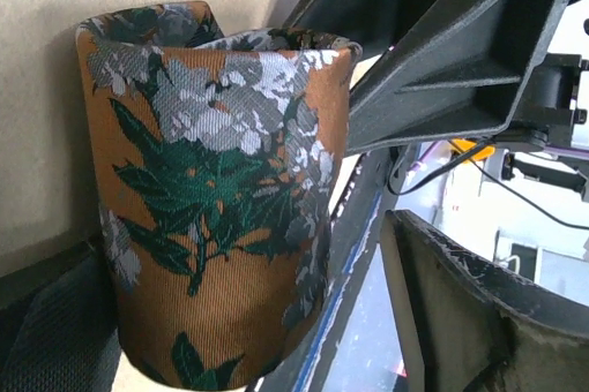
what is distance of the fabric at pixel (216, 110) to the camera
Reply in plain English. Roughly 8.8 centimeters.
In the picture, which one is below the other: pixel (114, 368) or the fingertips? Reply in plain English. In the picture, pixel (114, 368) is below the fingertips.
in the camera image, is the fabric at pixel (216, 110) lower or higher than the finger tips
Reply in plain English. In the camera image, the fabric at pixel (216, 110) appears higher than the finger tips.
